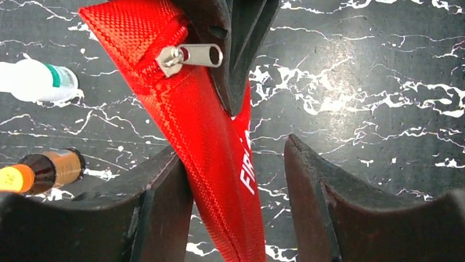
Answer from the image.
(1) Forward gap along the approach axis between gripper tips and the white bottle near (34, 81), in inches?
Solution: Approximately 5.5 in.
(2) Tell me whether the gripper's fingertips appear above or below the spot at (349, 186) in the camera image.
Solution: Above.
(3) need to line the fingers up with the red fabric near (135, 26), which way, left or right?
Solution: Left.
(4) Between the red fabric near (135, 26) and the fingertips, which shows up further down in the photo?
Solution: The fingertips.
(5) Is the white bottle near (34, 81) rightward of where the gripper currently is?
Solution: No.
